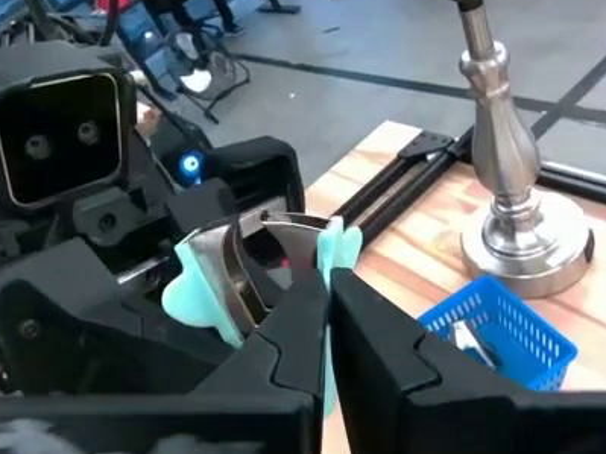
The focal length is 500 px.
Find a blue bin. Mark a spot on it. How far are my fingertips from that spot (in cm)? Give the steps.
Where the fingertips would meet: pixel (338, 294), depth ≈ 10.9 cm
Blue bin: pixel (536, 351), depth ≈ 44.2 cm
Forward = object depth − fingertip depth = 44.2 − 10.9 = 33.3 cm
Right of the fingertips ≈ 21.1 cm
Down from the fingertips ≈ 10.8 cm
Straight-line distance = √(forward² + right² + down²) = √(33.3² + 21.1² + 10.8²) = 40.9 cm
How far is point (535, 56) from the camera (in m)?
2.411
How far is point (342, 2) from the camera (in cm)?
424.1
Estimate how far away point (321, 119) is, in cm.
288.7
